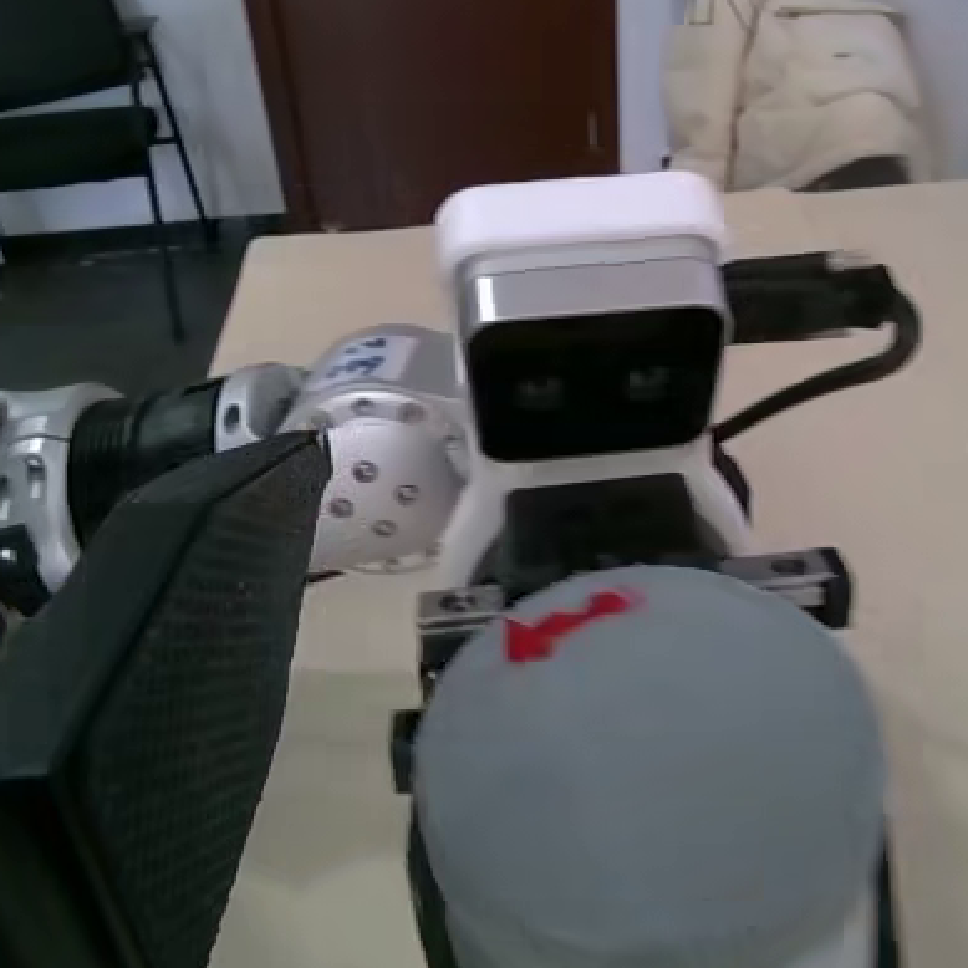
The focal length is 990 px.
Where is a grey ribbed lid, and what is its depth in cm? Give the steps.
Position in the image: (650, 800)
Opposite edges: (416, 773), (884, 773)
Span in the image = 884 - 416 = 468 px
Physical span ~ 4.6 cm
Distance = focal length * physical span / span in the image = 990 * 4.6 / 468 = 9.7 cm
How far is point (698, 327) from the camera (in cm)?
15.3
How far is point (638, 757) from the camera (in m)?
0.094
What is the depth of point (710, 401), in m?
0.171
